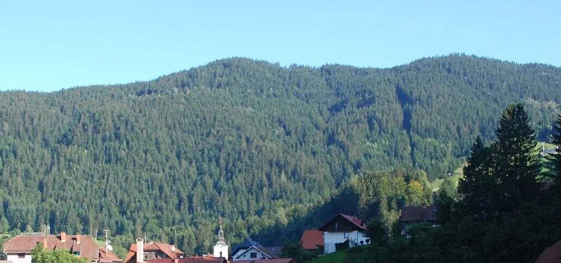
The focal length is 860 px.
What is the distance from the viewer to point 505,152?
8061 cm

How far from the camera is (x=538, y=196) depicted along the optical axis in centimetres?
7860

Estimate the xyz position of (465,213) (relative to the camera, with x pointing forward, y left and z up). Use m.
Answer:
(80.35, -16.90, -7.53)

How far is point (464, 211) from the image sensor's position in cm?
8047

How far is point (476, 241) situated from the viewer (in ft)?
251

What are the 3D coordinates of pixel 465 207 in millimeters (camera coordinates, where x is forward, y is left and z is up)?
(80537, -16935, -6999)

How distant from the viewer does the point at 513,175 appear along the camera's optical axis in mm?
79648

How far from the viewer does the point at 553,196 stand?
251 feet

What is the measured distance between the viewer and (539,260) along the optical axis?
6587 centimetres

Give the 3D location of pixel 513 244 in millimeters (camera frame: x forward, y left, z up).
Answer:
(74157, -19588, -9572)

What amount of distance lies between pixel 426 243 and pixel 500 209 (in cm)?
736

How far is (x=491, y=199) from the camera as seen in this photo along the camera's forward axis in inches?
3143

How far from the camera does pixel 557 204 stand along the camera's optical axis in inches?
2923
